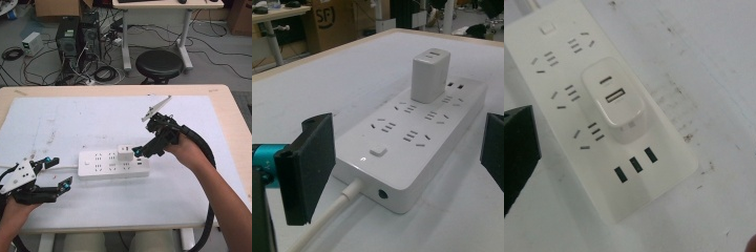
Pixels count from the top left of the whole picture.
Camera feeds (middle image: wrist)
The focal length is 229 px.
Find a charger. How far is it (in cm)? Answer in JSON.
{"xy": [431, 73], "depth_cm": 24.1}
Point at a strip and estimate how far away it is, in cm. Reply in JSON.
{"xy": [413, 142], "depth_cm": 20.8}
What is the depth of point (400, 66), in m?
0.445
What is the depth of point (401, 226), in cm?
17.4
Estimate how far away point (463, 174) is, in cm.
21.3
